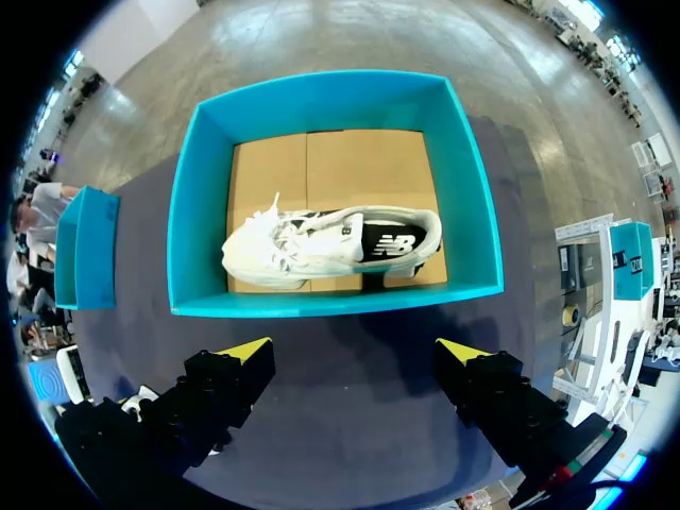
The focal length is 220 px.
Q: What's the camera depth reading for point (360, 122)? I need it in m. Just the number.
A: 0.327
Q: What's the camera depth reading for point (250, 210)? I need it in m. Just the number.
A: 0.332
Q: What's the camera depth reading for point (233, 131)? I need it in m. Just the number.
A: 0.299
